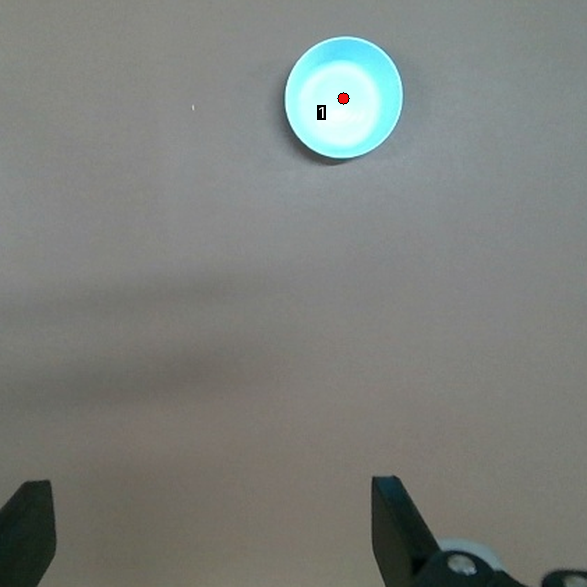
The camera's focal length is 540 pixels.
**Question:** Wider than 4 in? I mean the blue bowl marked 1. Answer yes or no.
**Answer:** Yes

